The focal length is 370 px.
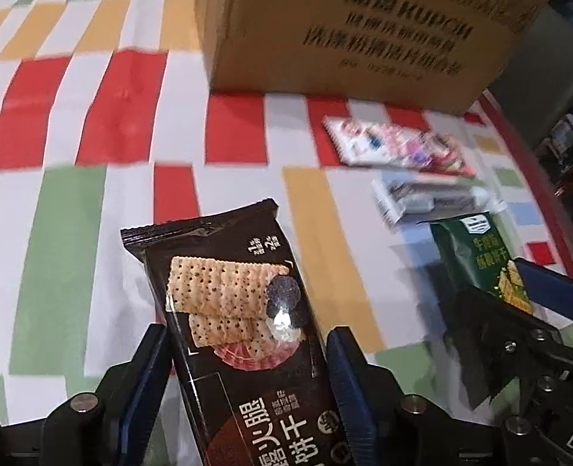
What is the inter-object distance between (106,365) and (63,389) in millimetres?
22

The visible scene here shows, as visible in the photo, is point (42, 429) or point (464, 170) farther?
point (464, 170)

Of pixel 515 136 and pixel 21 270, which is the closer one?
pixel 21 270

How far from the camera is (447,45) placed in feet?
0.728

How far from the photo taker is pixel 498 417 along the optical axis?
0.167 meters

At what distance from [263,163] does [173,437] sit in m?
0.151

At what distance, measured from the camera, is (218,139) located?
209 mm

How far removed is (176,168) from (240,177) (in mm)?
36

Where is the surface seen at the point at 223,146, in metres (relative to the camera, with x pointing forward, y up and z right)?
(0.207, 0.050, -0.036)

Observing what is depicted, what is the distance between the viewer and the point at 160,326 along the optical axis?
11.1cm

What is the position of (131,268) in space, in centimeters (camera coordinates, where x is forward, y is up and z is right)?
(15.6, -1.6, -7.0)

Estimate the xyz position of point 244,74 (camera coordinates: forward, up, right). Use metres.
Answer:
(0.220, 0.102, -0.025)

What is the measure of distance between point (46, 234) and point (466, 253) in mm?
200

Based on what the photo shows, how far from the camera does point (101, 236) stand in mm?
159

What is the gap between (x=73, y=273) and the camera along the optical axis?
146 mm

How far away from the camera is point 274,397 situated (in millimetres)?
108

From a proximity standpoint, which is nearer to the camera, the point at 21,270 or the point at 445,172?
the point at 21,270

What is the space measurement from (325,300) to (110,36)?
0.255 meters

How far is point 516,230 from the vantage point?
0.252 metres

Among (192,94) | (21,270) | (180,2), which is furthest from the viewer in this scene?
(180,2)

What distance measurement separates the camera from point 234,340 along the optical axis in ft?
0.371

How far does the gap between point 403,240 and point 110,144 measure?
0.584 feet

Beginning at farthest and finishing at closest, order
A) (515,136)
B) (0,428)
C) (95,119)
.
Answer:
(515,136), (95,119), (0,428)
